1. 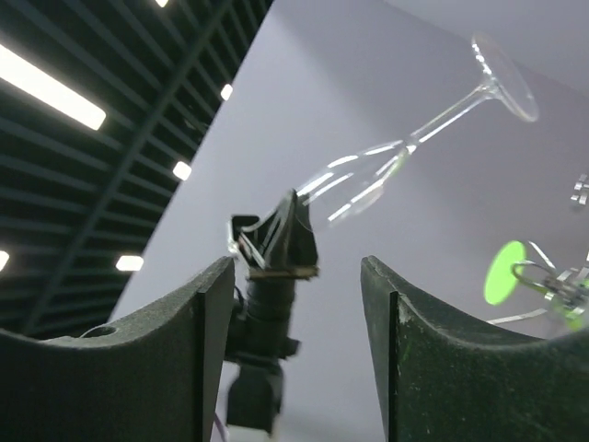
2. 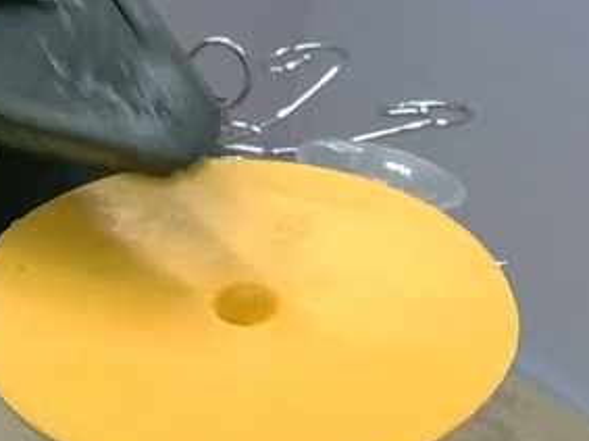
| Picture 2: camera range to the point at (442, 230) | 5 in. |
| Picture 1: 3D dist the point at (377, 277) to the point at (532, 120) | 30 in. |
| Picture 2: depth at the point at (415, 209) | 5 in. |
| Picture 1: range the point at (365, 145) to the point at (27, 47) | 63 in. |
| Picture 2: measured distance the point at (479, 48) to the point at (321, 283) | 29 in. |
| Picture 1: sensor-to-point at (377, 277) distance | 5 in. |
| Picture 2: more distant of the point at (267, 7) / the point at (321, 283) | The point at (267, 7). |
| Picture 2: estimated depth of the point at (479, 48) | 32 in. |
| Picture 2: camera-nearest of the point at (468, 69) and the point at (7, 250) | The point at (7, 250). |
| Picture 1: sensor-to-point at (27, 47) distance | 60 in. |
